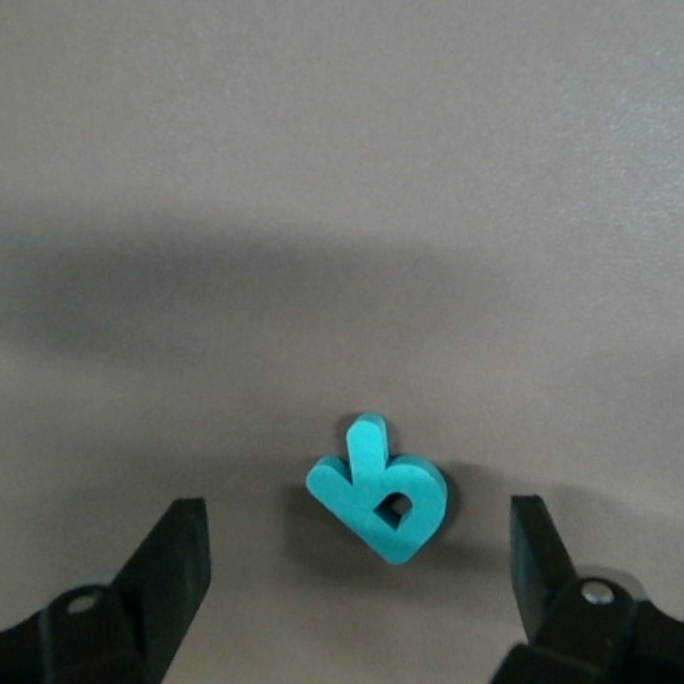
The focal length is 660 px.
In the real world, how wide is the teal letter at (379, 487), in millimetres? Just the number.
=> 30
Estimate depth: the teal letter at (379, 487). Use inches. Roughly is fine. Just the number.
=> 7
